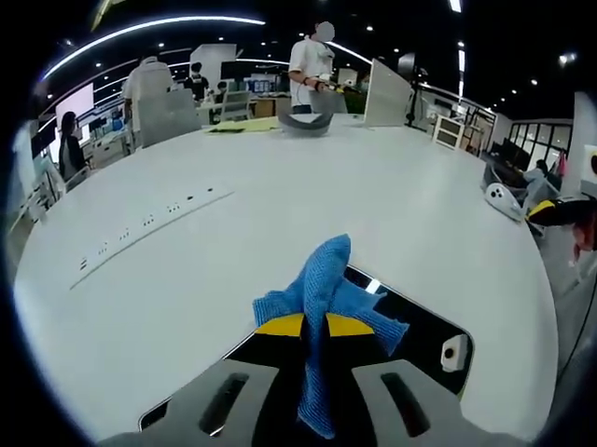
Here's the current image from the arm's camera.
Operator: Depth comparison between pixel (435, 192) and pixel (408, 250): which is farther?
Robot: pixel (435, 192)
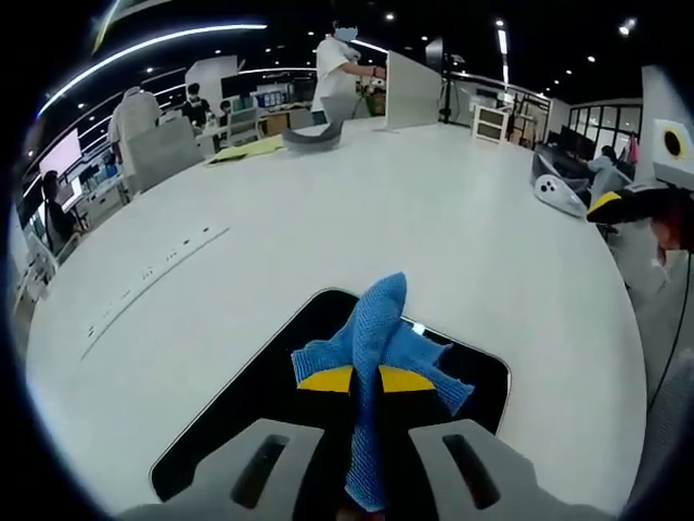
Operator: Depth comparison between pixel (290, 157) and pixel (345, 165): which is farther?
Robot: pixel (290, 157)
